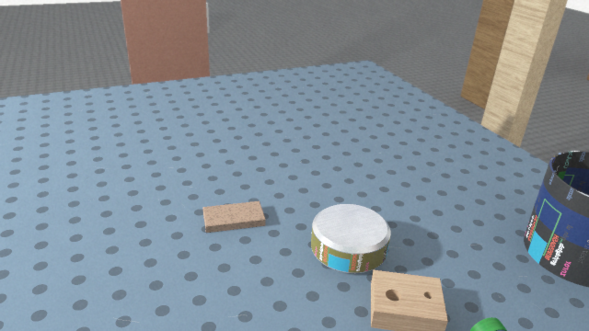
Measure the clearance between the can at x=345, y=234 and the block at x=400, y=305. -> 1.6 cm
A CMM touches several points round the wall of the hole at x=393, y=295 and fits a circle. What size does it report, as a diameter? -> 1.5 cm
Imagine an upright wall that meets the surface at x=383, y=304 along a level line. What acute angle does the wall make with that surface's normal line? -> 0°
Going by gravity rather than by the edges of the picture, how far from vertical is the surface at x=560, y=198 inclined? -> 1°
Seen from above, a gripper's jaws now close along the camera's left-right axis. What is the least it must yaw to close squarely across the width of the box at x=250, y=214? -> 74°
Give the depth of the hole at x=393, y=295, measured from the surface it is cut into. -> 1.1 cm
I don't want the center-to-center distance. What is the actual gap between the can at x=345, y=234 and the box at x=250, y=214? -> 5.9 cm
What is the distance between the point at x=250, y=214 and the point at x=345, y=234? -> 12.4 cm
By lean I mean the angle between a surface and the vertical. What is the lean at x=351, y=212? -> 90°
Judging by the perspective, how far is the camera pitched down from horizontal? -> 31°
